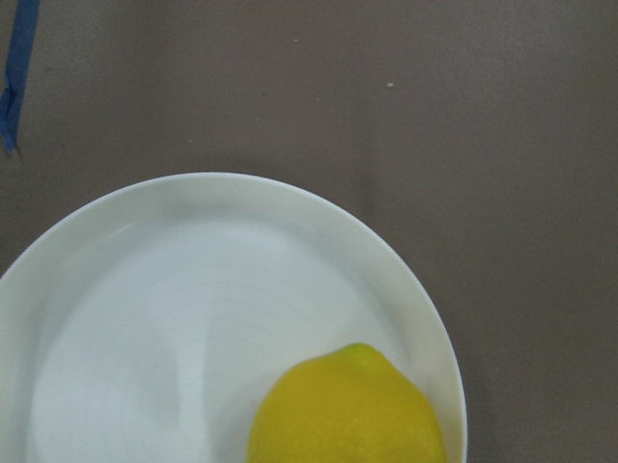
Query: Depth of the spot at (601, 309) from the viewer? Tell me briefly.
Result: Roughly 18.0 centimetres.
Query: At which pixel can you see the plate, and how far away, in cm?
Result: (146, 318), 17.0 centimetres
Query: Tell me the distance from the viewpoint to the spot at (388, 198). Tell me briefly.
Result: Roughly 18.3 centimetres from the viewpoint.
